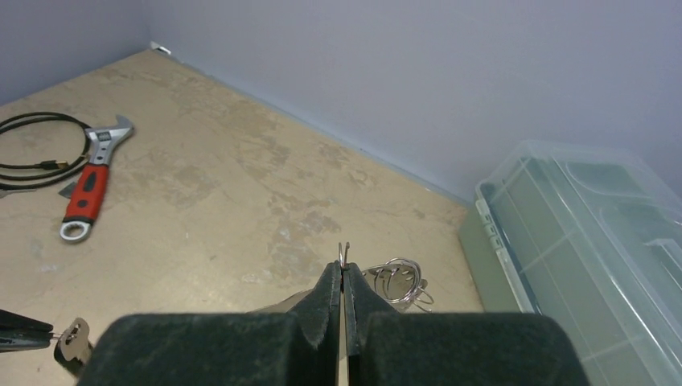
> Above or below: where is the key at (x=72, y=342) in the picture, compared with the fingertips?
Below.
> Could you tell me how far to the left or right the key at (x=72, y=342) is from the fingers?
Left by 18.0 centimetres.
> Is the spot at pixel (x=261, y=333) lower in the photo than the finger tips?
Yes.
